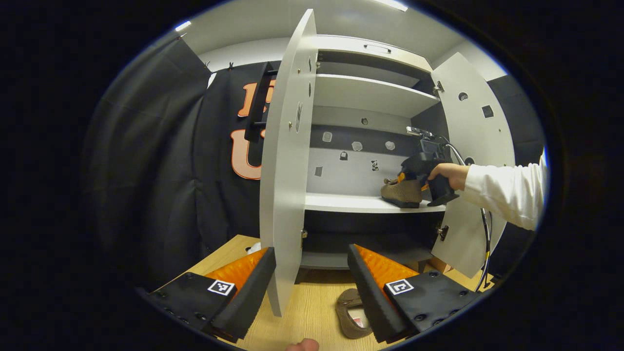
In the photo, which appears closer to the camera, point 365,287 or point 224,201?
point 365,287

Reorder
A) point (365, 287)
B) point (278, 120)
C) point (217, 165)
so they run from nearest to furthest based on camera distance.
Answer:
point (365, 287) → point (278, 120) → point (217, 165)

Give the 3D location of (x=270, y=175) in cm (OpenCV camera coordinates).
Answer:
(-3.7, -0.3, 13.9)

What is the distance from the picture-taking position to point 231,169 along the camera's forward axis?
3.041ft

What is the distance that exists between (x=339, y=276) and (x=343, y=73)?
1.027m

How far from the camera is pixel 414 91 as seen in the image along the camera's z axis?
15.34 inches

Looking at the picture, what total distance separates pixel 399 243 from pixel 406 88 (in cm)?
67.0

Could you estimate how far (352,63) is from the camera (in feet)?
1.683

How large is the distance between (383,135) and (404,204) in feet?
1.584

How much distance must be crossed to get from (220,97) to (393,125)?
1185mm

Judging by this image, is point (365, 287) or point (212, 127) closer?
point (365, 287)

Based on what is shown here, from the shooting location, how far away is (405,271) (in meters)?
0.081

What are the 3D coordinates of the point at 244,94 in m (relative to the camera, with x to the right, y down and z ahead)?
(-0.470, -0.672, 0.894)

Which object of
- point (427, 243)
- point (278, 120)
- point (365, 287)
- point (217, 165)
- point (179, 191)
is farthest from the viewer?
point (217, 165)

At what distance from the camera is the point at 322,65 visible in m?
0.566

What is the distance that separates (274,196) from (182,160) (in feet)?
2.994

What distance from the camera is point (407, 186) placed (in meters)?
0.382

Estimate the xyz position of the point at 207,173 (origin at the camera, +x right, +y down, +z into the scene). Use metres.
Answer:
(-0.679, -0.035, 0.870)

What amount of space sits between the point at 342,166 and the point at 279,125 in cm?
63.2

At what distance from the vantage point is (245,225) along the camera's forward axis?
96.6 cm

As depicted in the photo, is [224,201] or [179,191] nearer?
[179,191]

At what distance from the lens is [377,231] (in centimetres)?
66.4

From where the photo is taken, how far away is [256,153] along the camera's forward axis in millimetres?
905
